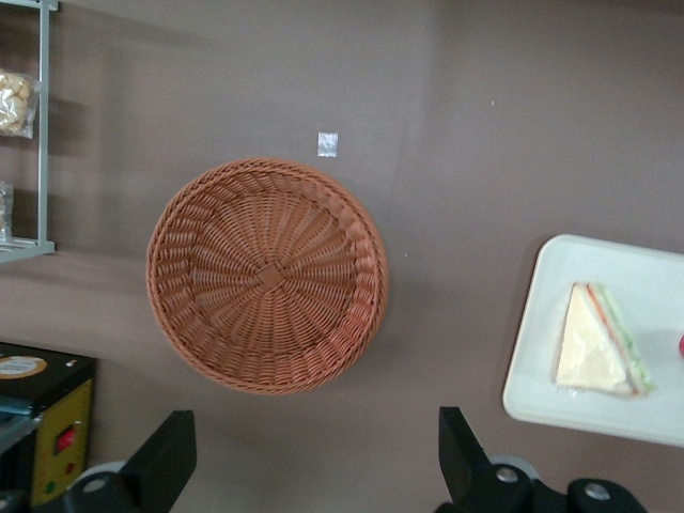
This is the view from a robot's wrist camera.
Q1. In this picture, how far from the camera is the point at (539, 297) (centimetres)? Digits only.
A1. 56.2

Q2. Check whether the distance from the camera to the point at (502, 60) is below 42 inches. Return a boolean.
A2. True

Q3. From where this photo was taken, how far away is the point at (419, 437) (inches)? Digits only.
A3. 23.5

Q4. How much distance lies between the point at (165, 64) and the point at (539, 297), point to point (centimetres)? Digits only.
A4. 57.6

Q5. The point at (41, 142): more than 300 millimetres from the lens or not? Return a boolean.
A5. True

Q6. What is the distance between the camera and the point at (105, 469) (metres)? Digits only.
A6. 0.108

